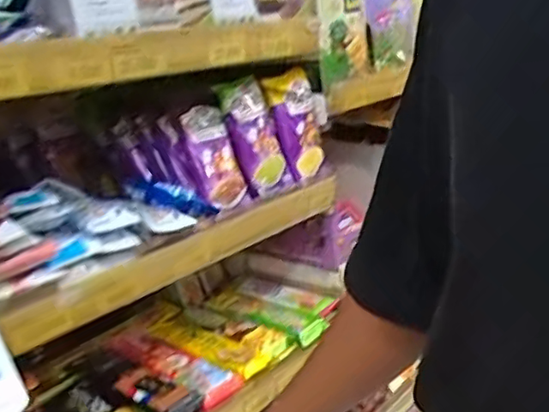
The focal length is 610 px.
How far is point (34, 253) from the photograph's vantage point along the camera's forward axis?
513 mm

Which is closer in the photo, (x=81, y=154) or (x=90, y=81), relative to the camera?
(x=90, y=81)

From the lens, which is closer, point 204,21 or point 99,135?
point 204,21

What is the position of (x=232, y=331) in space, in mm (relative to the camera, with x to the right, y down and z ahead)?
(-55, 167, 807)

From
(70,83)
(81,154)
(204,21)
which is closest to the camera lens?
(70,83)

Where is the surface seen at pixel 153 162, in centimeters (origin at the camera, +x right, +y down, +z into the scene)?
(-14.6, -5.2, 73.6)

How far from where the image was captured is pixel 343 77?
30.58 inches

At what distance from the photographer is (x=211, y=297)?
0.908m

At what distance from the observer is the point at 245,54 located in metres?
0.641

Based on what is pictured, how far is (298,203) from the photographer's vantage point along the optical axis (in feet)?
2.419

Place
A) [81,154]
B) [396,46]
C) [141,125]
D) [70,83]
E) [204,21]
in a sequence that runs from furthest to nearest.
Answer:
[396,46]
[81,154]
[141,125]
[204,21]
[70,83]

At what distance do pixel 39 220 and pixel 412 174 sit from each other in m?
0.363

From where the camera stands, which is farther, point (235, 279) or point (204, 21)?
point (235, 279)

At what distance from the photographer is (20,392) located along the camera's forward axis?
461 millimetres

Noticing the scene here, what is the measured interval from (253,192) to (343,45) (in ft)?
0.766

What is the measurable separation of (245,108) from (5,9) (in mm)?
277

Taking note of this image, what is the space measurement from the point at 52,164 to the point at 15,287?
31.2 cm

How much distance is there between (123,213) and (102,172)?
20.9 centimetres

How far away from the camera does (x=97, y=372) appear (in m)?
0.739

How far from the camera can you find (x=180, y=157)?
0.701 m

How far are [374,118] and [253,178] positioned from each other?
363 mm

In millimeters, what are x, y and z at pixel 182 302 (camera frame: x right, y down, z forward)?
(-137, 143, 906)

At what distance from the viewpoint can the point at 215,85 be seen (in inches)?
28.19
